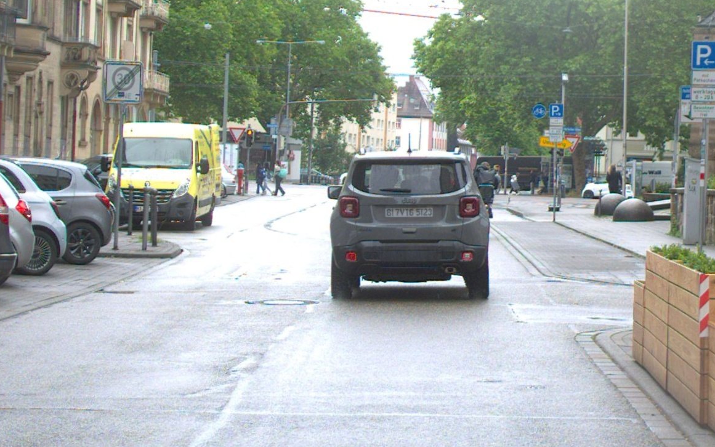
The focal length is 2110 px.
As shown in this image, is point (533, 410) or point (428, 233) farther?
point (428, 233)

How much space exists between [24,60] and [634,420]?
5941 centimetres

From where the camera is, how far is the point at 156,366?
52.6 ft

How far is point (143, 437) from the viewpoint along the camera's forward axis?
12.0 m

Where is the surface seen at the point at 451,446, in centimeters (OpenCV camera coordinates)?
(52, 123, 1177)

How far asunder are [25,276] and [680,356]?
391 inches

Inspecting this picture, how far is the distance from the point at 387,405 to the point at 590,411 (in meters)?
1.35

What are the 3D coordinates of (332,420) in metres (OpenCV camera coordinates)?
(-0.15, 1.19, 12.82)

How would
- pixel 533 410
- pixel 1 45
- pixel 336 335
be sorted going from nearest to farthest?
pixel 533 410 → pixel 336 335 → pixel 1 45

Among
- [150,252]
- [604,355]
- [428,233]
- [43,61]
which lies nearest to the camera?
[604,355]

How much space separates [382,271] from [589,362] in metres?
6.36

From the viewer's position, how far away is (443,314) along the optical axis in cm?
2125

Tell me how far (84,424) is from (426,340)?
6451 millimetres

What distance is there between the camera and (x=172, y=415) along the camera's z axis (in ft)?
43.1

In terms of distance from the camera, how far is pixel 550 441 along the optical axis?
12064 mm

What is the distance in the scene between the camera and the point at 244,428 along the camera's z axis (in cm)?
1255

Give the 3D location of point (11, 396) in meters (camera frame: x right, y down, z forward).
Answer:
(-2.27, 1.13, 13.91)

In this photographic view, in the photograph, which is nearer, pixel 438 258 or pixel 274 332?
pixel 274 332

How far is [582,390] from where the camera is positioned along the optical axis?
1478cm

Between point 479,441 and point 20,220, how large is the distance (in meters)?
11.1

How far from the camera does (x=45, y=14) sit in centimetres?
7127

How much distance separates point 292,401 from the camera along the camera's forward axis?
13.6 m

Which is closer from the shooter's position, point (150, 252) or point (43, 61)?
point (150, 252)
